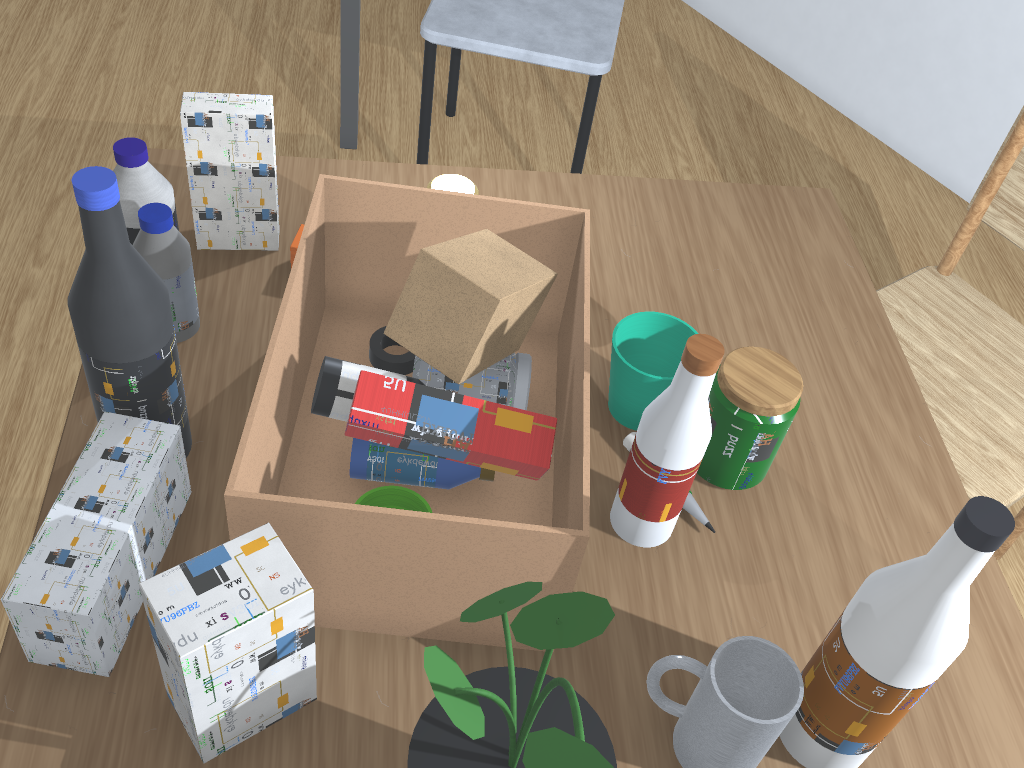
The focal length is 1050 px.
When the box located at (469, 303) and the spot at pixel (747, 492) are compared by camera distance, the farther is the spot at pixel (747, 492).
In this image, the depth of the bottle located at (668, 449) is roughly 34 in.
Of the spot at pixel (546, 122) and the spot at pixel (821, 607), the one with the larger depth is the spot at pixel (546, 122).
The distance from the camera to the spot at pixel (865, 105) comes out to 123 in.
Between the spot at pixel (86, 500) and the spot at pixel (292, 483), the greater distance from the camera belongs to the spot at pixel (292, 483).
